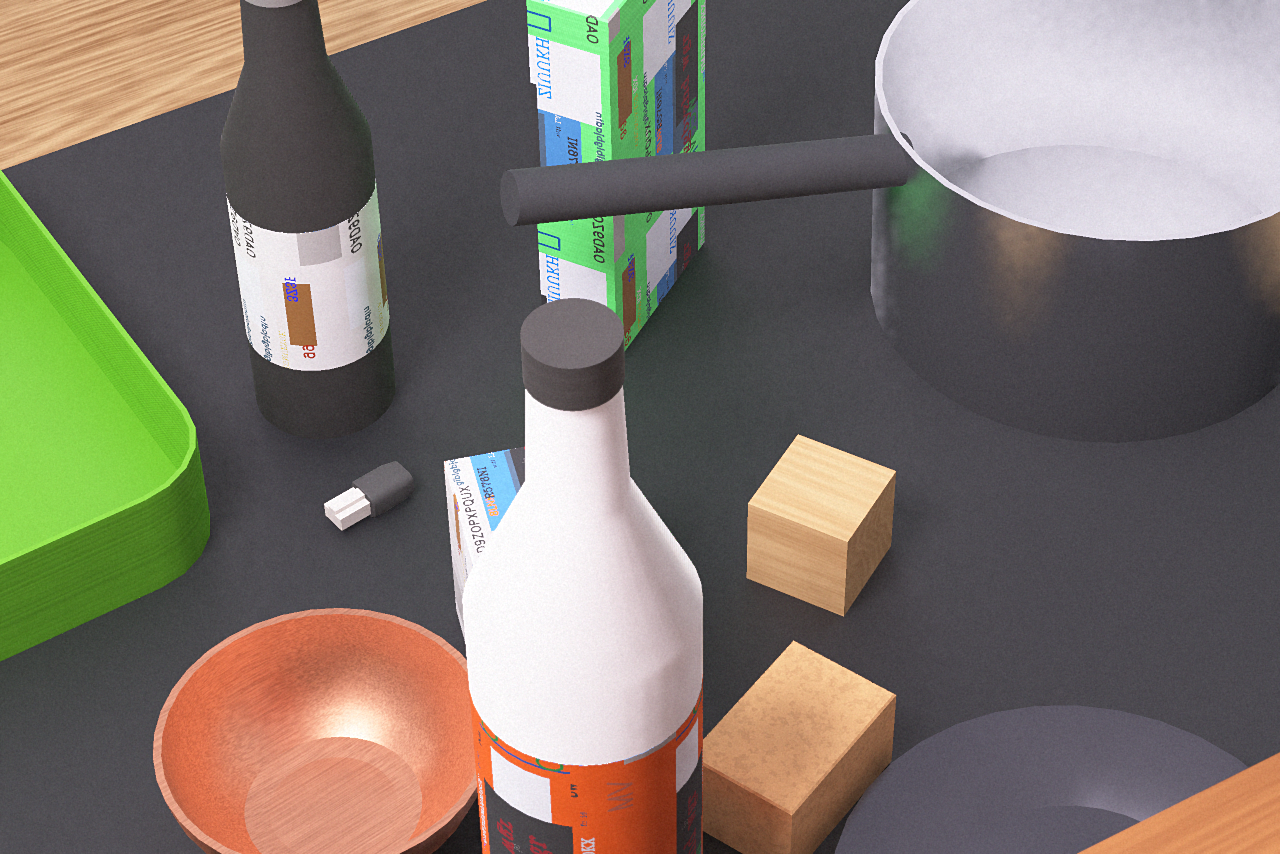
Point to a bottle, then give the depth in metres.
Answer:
[584,625], 0.906 metres

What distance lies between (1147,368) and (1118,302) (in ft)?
0.135

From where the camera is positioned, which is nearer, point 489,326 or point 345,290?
point 345,290

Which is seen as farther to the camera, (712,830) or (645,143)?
(645,143)

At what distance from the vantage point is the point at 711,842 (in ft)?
3.620

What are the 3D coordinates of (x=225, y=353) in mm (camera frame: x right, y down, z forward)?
(-180, -32, 1294)

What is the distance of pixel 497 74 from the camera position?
1430 mm

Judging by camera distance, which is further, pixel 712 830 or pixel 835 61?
pixel 835 61

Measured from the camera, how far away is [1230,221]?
52.79 inches

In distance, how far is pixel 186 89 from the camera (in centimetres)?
249.7

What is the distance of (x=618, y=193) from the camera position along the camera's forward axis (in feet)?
3.815

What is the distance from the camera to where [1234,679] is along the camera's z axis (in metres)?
1.156

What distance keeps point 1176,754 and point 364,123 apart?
1.306ft

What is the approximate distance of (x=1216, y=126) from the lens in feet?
4.411

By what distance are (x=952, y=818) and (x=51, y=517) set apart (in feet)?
1.286

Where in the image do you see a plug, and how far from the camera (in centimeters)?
(371, 495), 121.5 centimeters

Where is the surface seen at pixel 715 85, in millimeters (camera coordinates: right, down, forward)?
(36, -163, 1422)

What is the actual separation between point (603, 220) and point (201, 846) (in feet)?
1.066

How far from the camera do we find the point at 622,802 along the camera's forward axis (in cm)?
95.5
